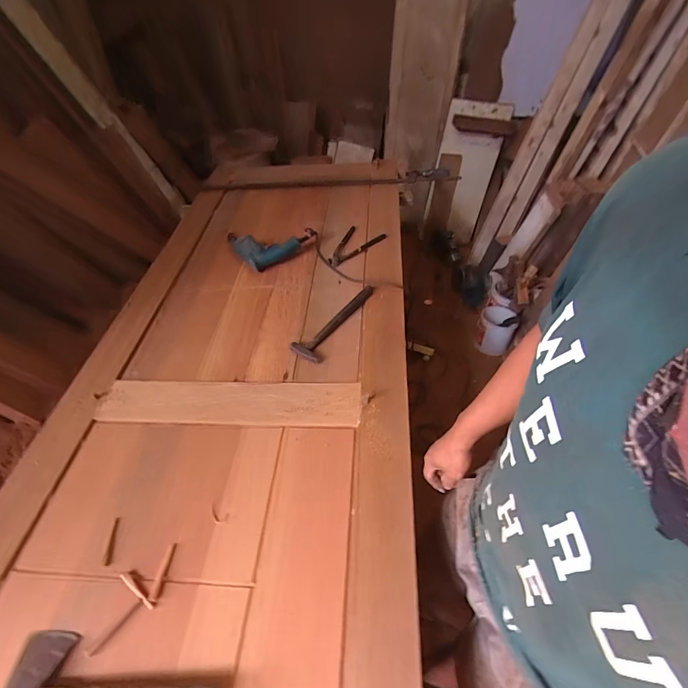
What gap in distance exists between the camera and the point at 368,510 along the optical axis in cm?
68.2

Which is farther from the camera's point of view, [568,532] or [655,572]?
[568,532]

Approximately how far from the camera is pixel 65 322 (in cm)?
128.3

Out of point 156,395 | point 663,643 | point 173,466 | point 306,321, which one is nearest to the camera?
point 663,643

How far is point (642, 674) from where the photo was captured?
21.3cm

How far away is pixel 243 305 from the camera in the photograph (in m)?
1.072

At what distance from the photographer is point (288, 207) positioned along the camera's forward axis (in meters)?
1.429

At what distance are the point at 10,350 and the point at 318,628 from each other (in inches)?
44.18

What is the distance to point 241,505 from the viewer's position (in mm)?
697

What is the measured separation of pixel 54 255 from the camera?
4.142 ft

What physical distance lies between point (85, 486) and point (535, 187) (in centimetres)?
244.6

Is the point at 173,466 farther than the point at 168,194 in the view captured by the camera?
No

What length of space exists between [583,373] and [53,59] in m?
2.051

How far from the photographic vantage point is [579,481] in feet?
0.844

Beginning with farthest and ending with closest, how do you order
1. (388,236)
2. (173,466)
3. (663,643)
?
(388,236)
(173,466)
(663,643)

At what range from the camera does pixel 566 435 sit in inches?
10.65

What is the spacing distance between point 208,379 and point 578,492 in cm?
80.2

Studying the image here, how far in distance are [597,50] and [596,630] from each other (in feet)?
7.831

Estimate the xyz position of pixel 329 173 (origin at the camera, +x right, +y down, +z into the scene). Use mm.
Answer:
(-63, -718, 1575)

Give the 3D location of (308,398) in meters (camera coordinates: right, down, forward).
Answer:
(-0.080, 0.124, 0.845)

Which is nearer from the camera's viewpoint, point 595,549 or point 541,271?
point 595,549

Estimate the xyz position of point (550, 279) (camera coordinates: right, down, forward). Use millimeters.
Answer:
(1115, -347, 2008)

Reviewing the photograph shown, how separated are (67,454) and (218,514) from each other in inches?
15.92
